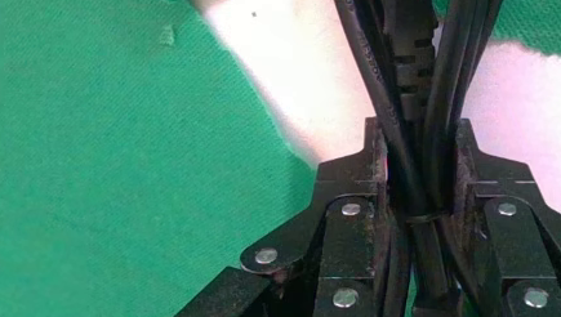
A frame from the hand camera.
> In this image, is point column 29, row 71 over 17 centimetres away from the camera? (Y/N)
Y
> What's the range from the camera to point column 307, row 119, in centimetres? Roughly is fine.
19 centimetres
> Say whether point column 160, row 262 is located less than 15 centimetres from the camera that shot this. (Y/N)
N
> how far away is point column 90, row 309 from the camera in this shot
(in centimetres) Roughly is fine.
30 centimetres
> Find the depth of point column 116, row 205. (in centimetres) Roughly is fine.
26 centimetres
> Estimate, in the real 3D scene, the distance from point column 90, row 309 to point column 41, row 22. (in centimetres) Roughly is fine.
14 centimetres
